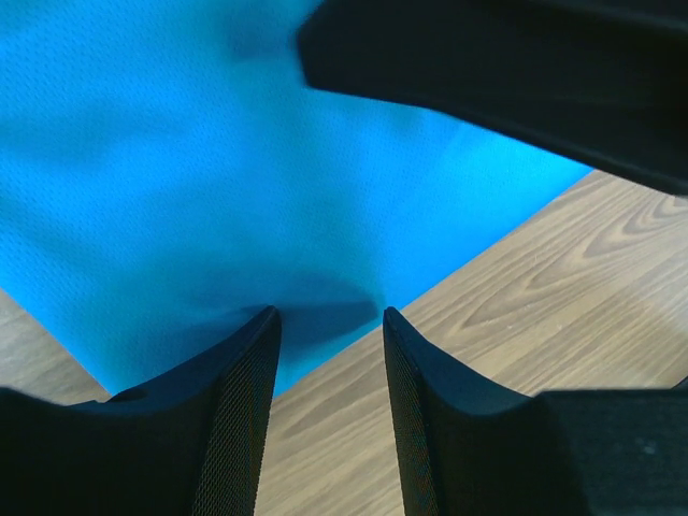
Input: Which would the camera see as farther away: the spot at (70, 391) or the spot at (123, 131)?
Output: the spot at (70, 391)
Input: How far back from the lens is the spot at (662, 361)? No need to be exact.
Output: about 0.34m
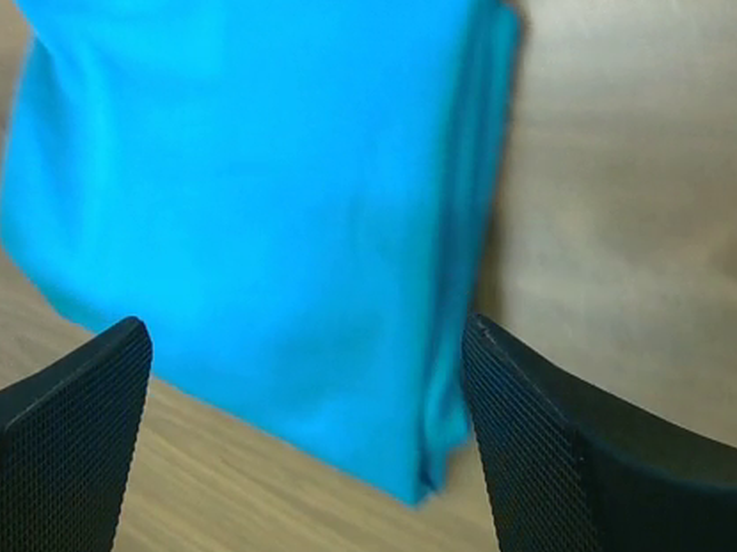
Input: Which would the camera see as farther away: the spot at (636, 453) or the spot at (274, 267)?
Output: the spot at (274, 267)
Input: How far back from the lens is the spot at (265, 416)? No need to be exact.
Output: about 0.26m
